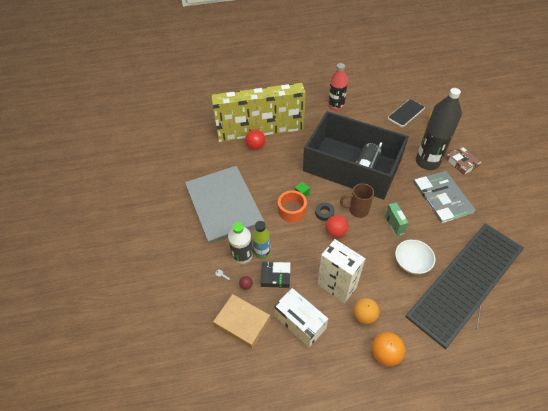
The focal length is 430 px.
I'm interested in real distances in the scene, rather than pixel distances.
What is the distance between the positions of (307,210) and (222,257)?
12.73 inches

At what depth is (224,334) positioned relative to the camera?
118.9 cm

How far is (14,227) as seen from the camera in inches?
55.81

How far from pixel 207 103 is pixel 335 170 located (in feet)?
2.11

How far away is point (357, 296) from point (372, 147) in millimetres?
540

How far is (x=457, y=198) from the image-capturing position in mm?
1433

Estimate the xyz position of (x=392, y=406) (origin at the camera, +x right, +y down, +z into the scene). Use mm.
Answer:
(295, 499, 1072)

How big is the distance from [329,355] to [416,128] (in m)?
0.95

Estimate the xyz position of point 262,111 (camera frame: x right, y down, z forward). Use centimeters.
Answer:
(-4.3, -33.8, 155.1)

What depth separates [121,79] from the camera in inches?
73.66

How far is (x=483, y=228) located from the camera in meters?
1.36

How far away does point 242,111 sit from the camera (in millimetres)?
1537

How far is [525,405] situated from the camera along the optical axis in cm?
106.8

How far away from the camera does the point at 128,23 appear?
2.13 m

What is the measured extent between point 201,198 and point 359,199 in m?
0.52

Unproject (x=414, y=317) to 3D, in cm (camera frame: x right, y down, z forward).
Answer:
(38.7, 30.9, 119.2)

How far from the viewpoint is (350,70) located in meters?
1.87

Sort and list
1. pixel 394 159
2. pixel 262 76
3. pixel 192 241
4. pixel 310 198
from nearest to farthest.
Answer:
pixel 192 241
pixel 310 198
pixel 394 159
pixel 262 76

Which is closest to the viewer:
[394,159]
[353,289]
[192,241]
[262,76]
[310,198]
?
[353,289]

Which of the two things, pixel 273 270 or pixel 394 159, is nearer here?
pixel 273 270

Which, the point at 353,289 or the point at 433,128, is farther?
the point at 433,128

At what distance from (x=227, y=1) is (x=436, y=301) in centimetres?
181.8

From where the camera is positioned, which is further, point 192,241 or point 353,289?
point 192,241
